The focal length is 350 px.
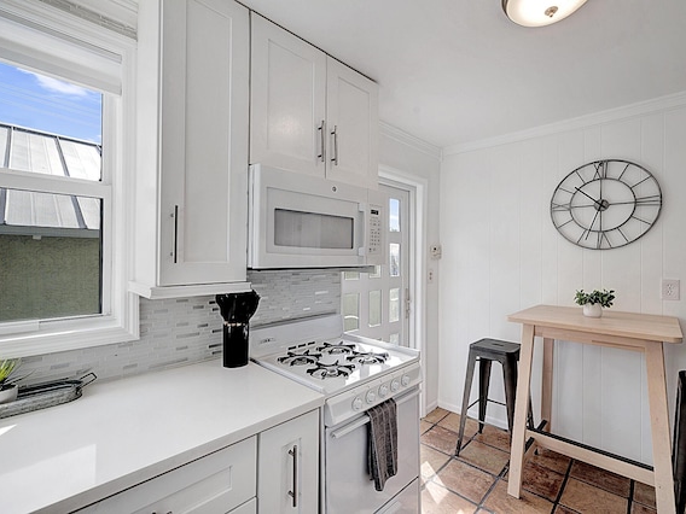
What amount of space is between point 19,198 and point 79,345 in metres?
0.57

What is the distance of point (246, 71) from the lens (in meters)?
1.45

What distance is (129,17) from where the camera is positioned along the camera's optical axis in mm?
1452

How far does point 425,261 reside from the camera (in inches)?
118

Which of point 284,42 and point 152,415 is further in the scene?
point 284,42

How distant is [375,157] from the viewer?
196 centimetres

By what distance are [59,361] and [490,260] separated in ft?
9.02

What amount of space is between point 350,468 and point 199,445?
0.67m

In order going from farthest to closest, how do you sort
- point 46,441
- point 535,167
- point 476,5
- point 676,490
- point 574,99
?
point 535,167 → point 574,99 → point 676,490 → point 476,5 → point 46,441

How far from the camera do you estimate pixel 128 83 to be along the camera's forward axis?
1.47 meters

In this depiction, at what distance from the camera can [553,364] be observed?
2489 mm

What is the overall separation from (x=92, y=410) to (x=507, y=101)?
257cm

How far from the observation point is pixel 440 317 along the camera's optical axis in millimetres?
3162

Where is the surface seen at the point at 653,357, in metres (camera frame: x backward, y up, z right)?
(-1.65, -0.50, 1.54)

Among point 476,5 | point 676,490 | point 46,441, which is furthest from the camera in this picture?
point 676,490

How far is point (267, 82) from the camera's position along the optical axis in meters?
1.51

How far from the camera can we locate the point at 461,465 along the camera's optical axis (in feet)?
7.63

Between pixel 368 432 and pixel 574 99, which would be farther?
pixel 574 99

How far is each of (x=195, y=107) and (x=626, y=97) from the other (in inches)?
96.1

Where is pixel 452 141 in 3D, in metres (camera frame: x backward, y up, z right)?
(-2.96, 0.99, 0.95)

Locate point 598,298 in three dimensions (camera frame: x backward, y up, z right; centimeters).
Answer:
(-206, -25, 156)

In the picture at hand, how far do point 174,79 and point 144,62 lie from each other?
22cm

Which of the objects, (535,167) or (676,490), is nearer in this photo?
(676,490)
